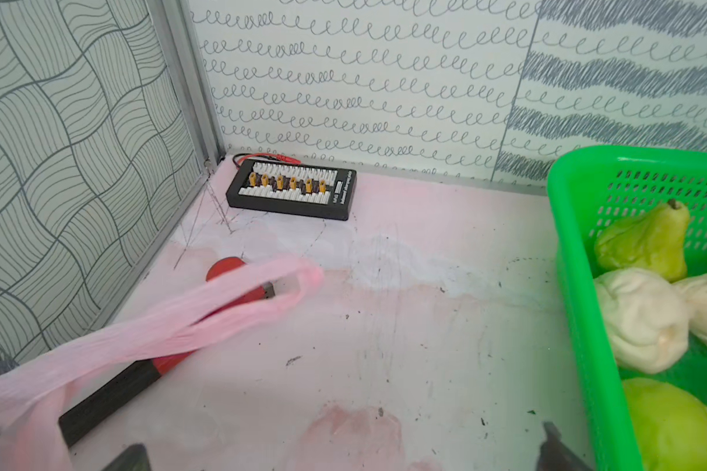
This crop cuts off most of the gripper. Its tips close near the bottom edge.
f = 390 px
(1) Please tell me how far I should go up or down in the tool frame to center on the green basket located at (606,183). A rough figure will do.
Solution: 3 cm down.
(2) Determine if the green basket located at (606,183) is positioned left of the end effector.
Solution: no
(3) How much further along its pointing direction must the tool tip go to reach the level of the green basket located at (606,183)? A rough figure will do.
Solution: Approx. 28 cm.
